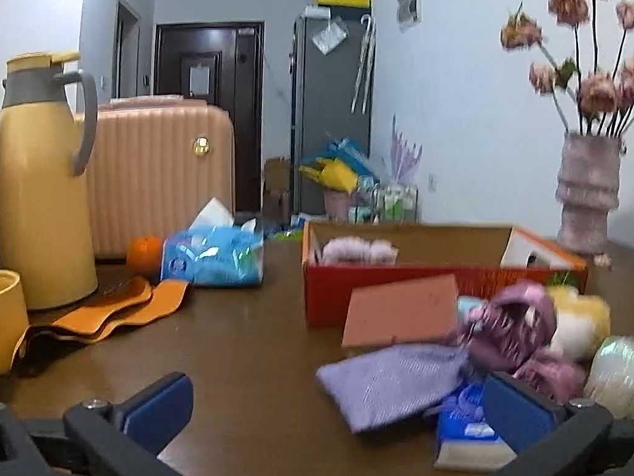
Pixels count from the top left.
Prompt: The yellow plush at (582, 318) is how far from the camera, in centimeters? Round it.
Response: 39 centimeters

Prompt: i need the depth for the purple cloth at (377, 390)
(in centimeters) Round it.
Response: 32 centimeters

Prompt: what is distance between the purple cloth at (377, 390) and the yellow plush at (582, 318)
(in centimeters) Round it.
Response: 22 centimeters

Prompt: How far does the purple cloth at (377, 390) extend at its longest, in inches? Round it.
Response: 4 inches

